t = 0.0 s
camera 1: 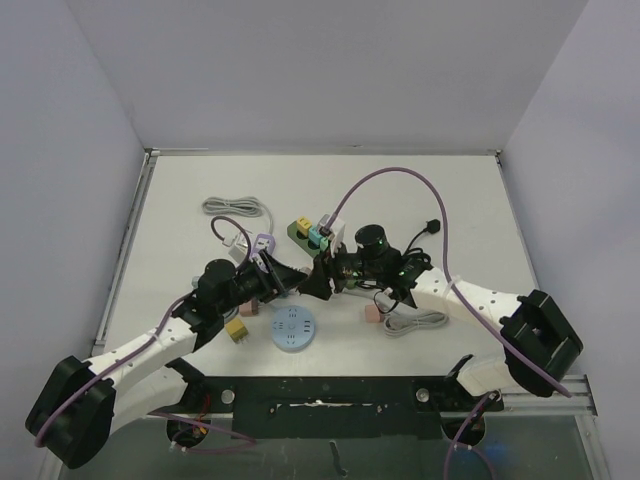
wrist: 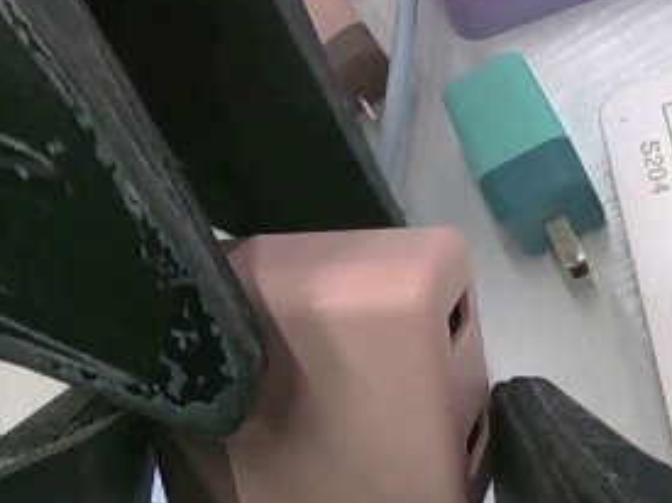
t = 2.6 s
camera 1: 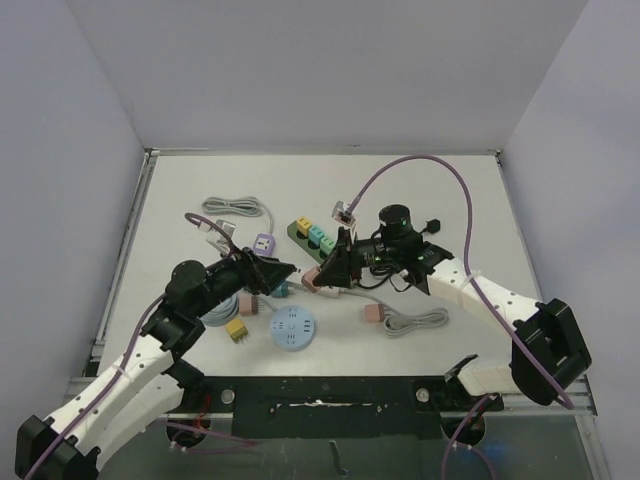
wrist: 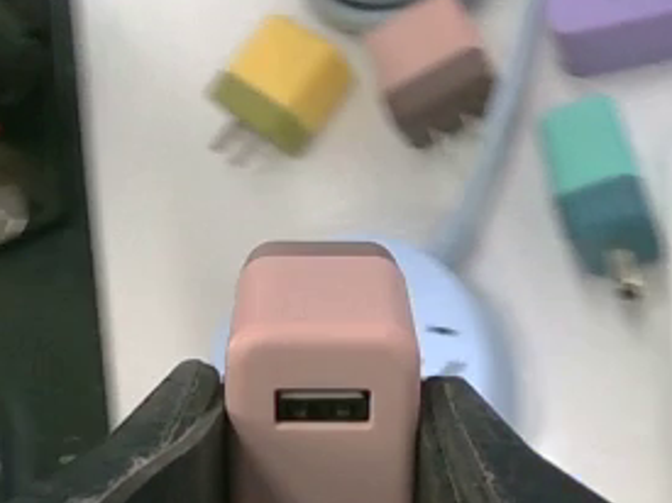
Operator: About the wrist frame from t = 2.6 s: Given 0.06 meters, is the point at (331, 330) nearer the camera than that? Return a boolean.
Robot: false
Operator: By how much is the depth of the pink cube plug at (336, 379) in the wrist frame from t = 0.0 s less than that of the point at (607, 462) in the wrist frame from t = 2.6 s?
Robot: 0.177 meters
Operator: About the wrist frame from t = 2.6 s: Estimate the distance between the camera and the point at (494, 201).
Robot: 0.348 meters
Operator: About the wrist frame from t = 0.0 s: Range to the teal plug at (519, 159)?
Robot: 0.253 meters
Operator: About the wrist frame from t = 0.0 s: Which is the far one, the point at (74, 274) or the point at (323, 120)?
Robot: the point at (323, 120)
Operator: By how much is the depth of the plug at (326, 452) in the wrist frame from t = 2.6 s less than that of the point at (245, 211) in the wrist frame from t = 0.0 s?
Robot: 0.053 meters
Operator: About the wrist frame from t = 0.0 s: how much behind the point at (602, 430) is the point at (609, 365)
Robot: 0.157 meters
